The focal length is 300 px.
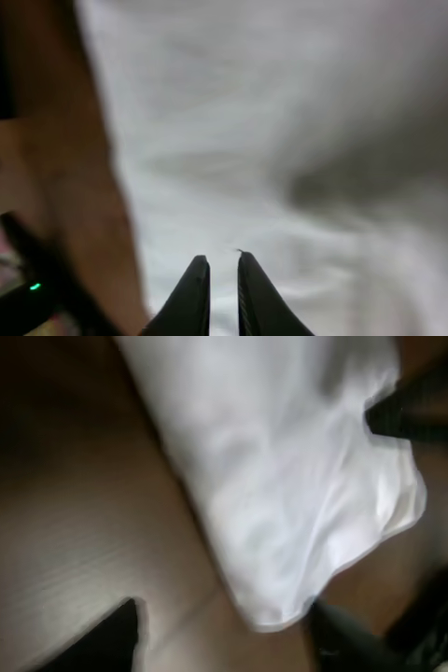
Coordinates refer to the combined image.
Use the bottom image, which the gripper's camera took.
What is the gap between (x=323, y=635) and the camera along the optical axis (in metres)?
0.078

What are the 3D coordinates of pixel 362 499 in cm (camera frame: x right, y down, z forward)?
(13.0, -0.5, 28.3)

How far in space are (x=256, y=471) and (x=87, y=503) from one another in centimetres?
10.7

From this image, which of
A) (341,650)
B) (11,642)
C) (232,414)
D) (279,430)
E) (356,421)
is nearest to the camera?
(341,650)

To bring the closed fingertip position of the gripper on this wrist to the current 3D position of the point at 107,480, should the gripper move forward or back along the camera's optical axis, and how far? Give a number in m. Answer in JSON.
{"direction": "forward", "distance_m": 0.066}

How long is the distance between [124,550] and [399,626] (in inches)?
14.50

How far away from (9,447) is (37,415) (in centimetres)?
1.9

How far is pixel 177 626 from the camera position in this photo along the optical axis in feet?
0.652

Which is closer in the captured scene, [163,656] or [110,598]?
[110,598]

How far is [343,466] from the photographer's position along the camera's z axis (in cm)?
25.9

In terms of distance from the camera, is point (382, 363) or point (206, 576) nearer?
point (206, 576)

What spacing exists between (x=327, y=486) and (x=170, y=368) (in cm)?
15.5

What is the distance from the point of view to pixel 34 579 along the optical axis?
14.9cm

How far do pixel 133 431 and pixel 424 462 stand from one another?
340 millimetres

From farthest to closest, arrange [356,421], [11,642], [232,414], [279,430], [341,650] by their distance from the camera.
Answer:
[356,421], [279,430], [232,414], [11,642], [341,650]

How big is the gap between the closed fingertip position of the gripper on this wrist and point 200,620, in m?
0.123

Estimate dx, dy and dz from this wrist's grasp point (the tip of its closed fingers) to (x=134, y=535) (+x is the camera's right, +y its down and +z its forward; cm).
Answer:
(-5.1, -1.6, 7.9)

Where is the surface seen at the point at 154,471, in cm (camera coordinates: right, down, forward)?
(-4.0, -1.9, 17.5)

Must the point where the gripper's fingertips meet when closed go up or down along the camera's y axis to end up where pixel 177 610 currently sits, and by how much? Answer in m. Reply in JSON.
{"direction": "down", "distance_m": 0.036}

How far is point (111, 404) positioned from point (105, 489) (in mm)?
44

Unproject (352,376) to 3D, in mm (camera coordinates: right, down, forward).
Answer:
(107, -107, 251)

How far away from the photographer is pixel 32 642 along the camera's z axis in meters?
0.153

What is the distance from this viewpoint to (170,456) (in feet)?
0.588

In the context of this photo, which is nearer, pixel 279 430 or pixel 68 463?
pixel 68 463

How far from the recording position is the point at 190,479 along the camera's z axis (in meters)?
0.186

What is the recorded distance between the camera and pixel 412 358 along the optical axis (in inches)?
12.03

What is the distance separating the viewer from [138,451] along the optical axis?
16.8 cm
